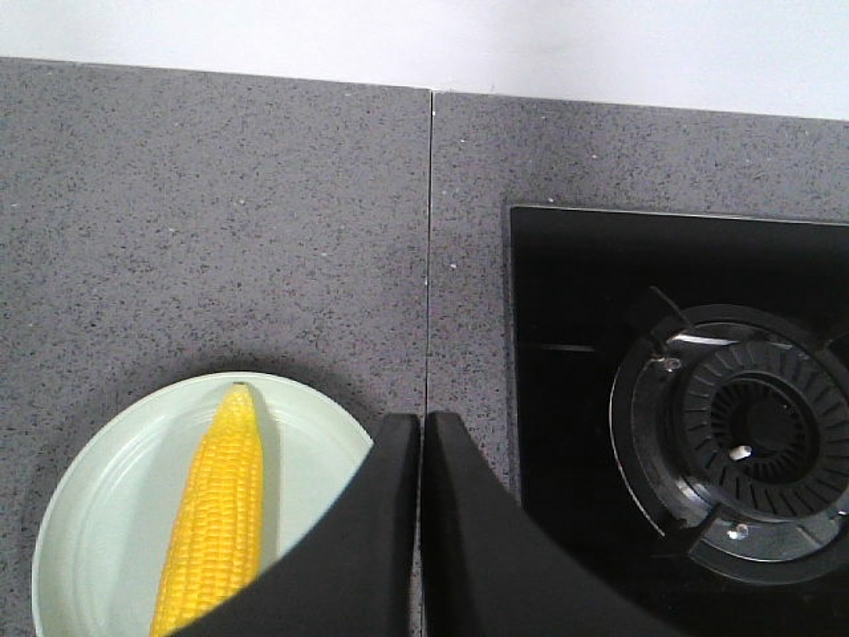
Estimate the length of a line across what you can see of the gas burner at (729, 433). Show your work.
Physical size ≈ 17.3 cm
Edge pixels: (729, 305), (729, 576)
Size in the image = 576 - 305 = 271 px
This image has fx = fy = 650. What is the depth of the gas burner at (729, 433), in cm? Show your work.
Distance = focal length * physical size / size in the image = 650 * 17.3 / 271 = 41.5 cm
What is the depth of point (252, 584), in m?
0.07
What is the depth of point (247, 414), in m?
0.39
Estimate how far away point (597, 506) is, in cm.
40.1
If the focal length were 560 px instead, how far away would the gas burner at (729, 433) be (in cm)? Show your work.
Distance = focal length * physical size / size in the image = 560 * 17.3 / 271 = 35.7 cm
